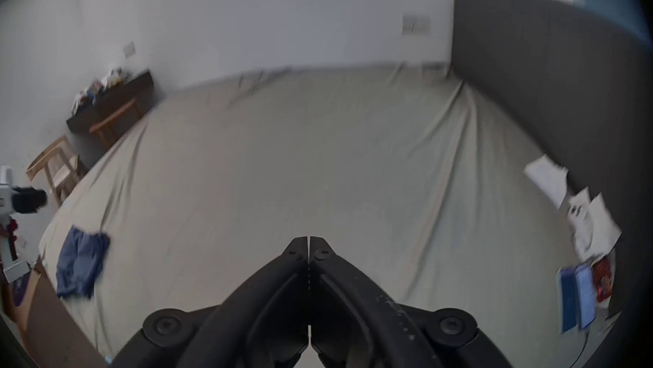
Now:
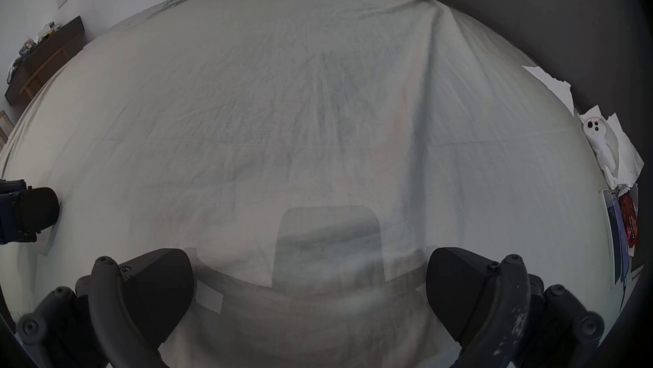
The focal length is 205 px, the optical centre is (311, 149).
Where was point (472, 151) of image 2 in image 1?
[447, 261]
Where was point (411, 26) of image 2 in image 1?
[441, 161]
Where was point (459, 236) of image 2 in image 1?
[431, 292]
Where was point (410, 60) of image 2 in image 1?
[433, 205]
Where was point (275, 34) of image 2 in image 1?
[362, 183]
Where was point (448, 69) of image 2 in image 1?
[453, 208]
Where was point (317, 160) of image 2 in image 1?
[389, 267]
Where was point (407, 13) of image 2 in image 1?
[441, 138]
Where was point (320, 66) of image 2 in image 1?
[388, 217]
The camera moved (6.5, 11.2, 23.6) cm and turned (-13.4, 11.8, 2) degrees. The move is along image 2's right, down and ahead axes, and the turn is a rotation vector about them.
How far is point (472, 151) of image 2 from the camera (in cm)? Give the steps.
Same point in image 1: (447, 261)
Lens distortion: too large to triangulate
Depth ≈ 11.5 cm
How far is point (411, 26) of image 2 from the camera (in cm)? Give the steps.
Same point in image 1: (441, 161)
Lens distortion: too large to triangulate
Depth ≈ 28.0 cm
